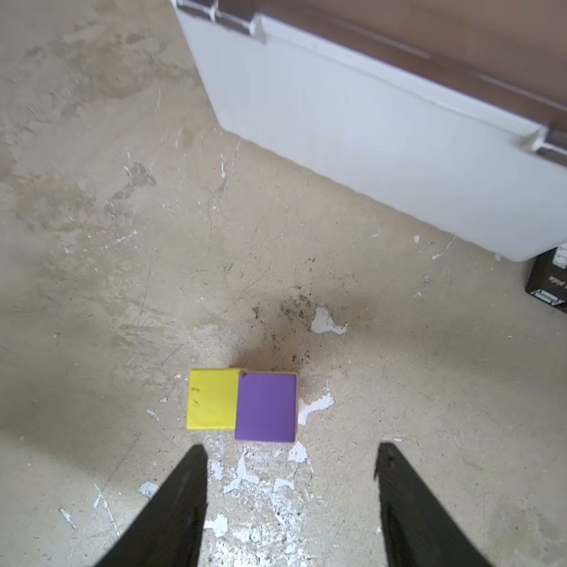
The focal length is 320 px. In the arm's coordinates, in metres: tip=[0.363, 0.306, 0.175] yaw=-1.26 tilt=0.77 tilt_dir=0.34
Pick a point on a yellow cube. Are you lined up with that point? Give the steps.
Yellow cube: at (211, 399)
Going straight down, the gripper lands at: (291, 434)
Offset right in the picture ~ -0.043 m
Offset up in the picture ~ 0.015 m
Picture right, in the arm's axes = (cos(yaw), sin(yaw)) = (cos(-1.26), sin(-1.26)) = (0.306, -0.952)
Picture up, in the arm's axes = (-sin(yaw), cos(yaw)) = (0.952, 0.306)
Move = offset right * picture right + offset up * picture up = -0.043 * (0.306, -0.952) + 0.015 * (0.952, 0.306) = (0.001, 0.046) m
Target = tip + move = (0.363, 0.306) + (0.001, 0.046) = (0.364, 0.352) m
Length of the move = sqrt(0.001**2 + 0.046**2) = 0.046 m
Lined up (within 0.02 m)? 0.046 >= 0.02, so no
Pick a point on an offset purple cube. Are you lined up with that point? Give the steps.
Offset purple cube: at (265, 408)
Going straight down, the gripper lands at: (291, 434)
Offset right in the picture ~ -0.013 m
Offset up in the picture ~ 0.012 m
Picture right, in the arm's axes = (cos(yaw), sin(yaw)) = (cos(-1.26), sin(-1.26)) = (0.306, -0.952)
Picture up, in the arm's axes = (-sin(yaw), cos(yaw)) = (0.952, 0.306)
Move = offset right * picture right + offset up * picture up = -0.013 * (0.306, -0.952) + 0.012 * (0.952, 0.306) = (0.007, 0.016) m
Target = tip + move = (0.363, 0.306) + (0.007, 0.016) = (0.370, 0.322) m
Length of the move = sqrt(0.007**2 + 0.016**2) = 0.017 m
Lined up (within 0.02 m)? 0.017 < 0.02, so yes
